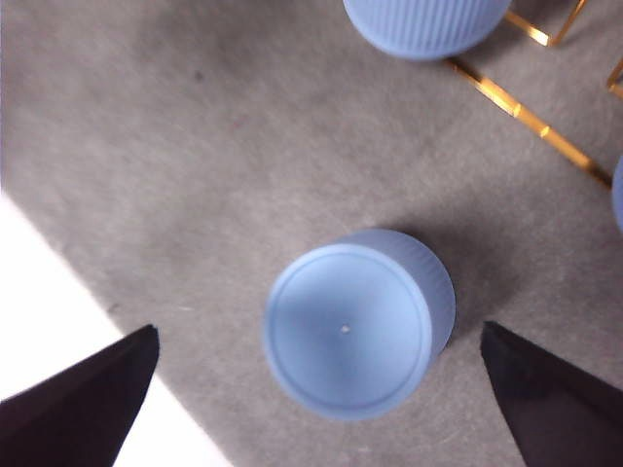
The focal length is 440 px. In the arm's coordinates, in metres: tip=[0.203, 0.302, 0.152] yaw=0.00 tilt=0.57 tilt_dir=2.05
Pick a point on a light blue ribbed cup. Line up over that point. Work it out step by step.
Light blue ribbed cup: pixel (362, 308)
Going straight down, the gripper lands at: (339, 331)
Gap right in the image ≈ 0.007 m
Gap up in the image ≈ 0.008 m
Image right, in the arm's axes = (cos(yaw), sin(yaw)) = (cos(0.00), sin(0.00)) = (1.000, 0.000)
Image up, in the arm's axes = (-sin(yaw), cos(yaw)) = (0.000, 1.000)
Move = gap right × image right + gap up × image up = 0.007 × (1.000, 0.000) + 0.008 × (0.000, 1.000) = (0.007, 0.008) m
New position = tip + move = (0.203, 0.302) + (0.007, 0.008) = (0.210, 0.310) m
Distance to move = √(0.007² + 0.008²) = 0.011 m
Lined up before the move (within 0.02 m)? 0.011 < 0.02, so yes
